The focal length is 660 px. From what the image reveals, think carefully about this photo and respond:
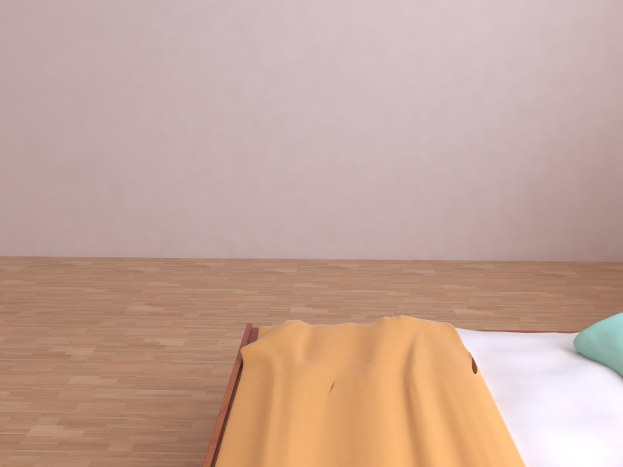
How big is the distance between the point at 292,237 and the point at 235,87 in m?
0.96

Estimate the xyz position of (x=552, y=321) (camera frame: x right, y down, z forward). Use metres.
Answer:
(1.14, 0.42, 3.15)

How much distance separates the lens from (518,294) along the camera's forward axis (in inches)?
139

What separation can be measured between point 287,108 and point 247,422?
98.7 inches

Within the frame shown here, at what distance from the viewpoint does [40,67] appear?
3.87m

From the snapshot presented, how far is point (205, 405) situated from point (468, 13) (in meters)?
2.61

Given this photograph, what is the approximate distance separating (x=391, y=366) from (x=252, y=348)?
0.45 metres

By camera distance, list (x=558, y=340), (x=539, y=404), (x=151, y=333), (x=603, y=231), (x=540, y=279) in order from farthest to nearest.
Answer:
(x=603, y=231) > (x=540, y=279) > (x=151, y=333) > (x=558, y=340) > (x=539, y=404)

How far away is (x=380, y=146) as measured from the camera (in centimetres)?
394

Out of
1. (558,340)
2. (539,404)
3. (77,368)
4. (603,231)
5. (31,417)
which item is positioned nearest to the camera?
(539,404)

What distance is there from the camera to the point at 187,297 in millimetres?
3477

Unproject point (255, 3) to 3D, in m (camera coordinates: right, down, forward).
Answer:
(-0.31, -1.29, 3.75)

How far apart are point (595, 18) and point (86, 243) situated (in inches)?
129

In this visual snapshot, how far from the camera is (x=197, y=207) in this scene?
160 inches

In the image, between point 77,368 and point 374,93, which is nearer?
point 77,368

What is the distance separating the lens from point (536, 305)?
3361 mm

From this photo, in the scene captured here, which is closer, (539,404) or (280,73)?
(539,404)

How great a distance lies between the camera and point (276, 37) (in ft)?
12.5

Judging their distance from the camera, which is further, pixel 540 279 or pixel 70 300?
pixel 540 279

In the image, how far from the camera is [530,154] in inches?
154

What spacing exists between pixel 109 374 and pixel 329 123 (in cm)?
198

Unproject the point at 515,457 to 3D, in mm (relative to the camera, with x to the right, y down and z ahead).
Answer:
(466, 512, 1509)

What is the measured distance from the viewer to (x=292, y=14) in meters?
3.76
